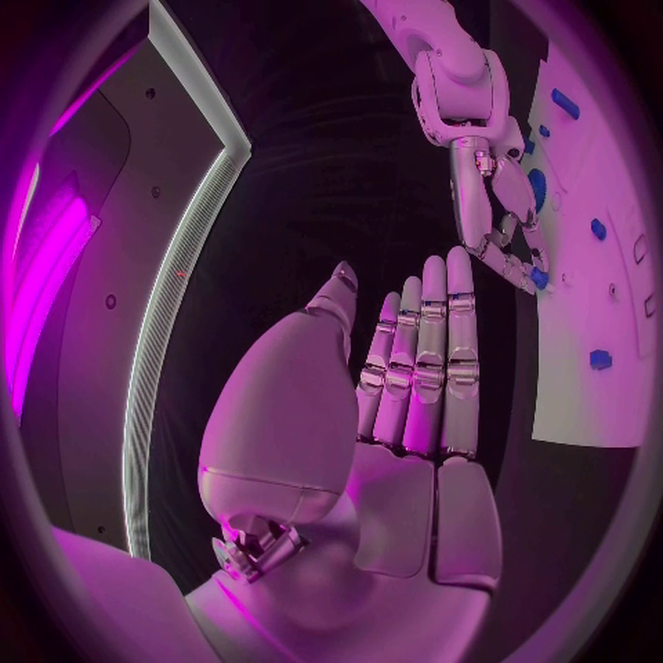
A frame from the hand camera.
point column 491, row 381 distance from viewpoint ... 19 in
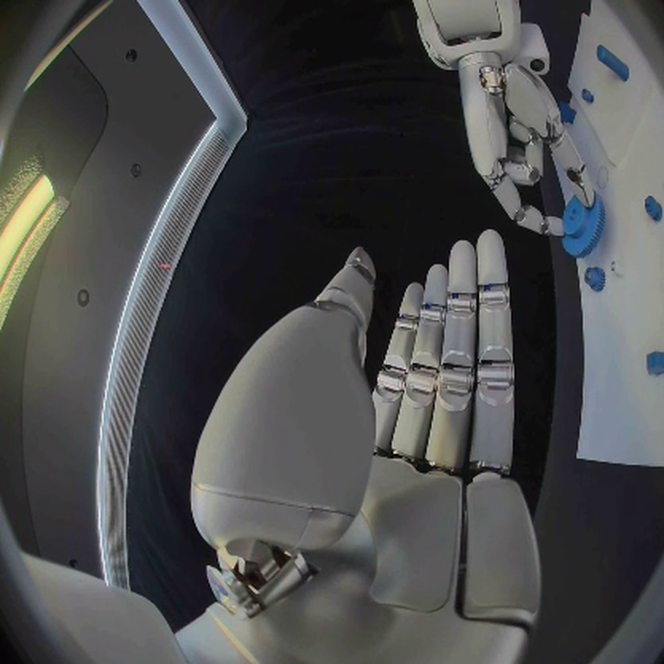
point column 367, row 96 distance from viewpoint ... 37 in
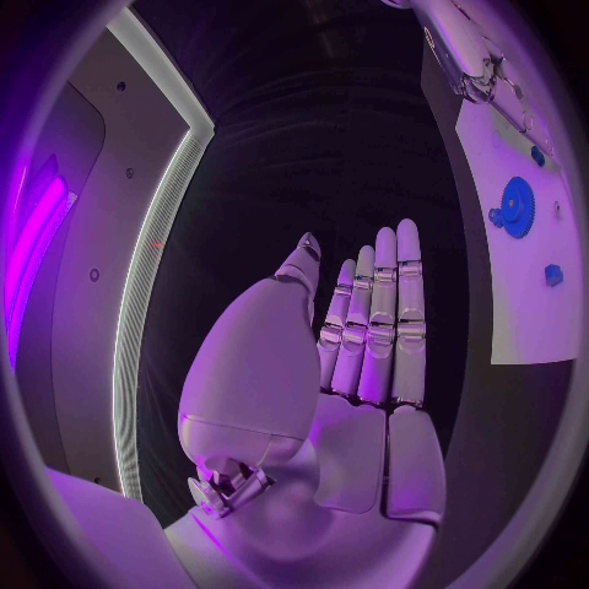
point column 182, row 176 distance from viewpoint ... 43 in
